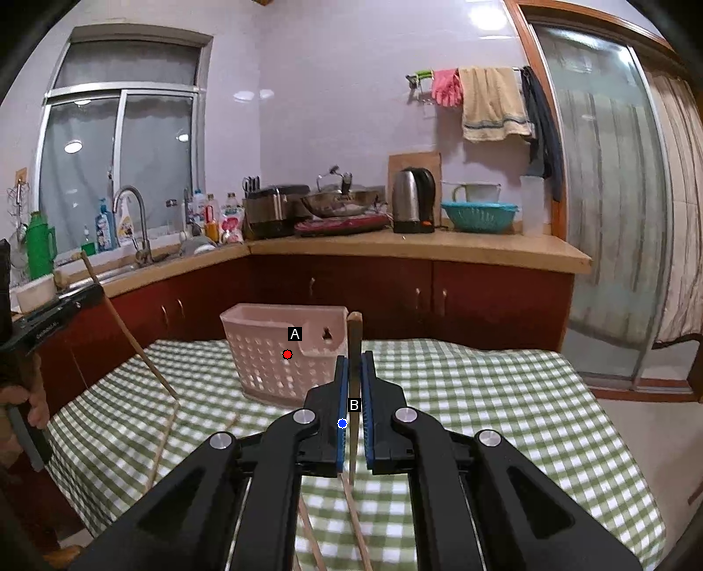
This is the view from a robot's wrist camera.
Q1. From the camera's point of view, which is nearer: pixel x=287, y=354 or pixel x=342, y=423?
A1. pixel x=342, y=423

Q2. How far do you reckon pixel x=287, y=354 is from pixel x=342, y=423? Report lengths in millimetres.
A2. around 289 millimeters

